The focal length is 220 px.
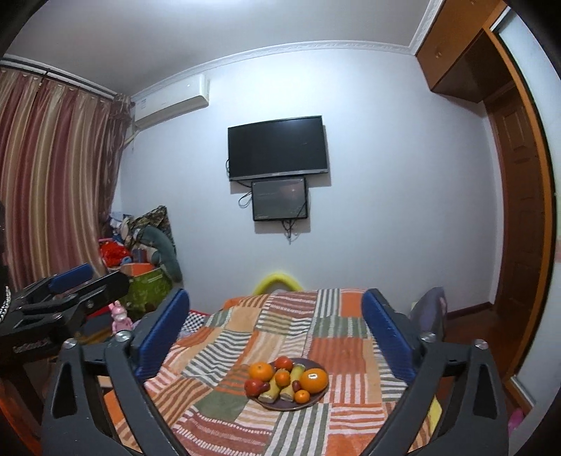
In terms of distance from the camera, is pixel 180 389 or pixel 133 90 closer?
pixel 180 389

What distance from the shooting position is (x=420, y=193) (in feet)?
4.439

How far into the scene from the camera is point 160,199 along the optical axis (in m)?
1.782

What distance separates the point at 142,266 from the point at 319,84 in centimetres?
203.5

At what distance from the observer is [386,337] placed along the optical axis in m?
0.089

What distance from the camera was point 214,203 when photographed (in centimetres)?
168.0

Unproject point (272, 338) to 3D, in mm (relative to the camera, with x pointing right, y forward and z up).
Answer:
(-3, 678, -361)

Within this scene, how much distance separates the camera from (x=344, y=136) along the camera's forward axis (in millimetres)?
1433

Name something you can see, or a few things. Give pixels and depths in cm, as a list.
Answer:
- sticker (312, 377): 39.7 cm
- dark round plate (276, 406): 37.1 cm
- grey-blue cushion (429, 309): 117.3 cm

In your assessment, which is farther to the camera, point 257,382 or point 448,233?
point 448,233

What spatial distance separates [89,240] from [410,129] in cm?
279.3

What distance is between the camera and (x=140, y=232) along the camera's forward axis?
1.614 meters

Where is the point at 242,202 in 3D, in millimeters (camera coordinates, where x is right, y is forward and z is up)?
(-237, 1634, 228)

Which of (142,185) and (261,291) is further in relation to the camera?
(142,185)

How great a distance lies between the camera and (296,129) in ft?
4.694

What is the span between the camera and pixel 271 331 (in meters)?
0.713

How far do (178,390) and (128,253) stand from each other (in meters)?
1.541

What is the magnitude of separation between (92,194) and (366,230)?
235.0 centimetres
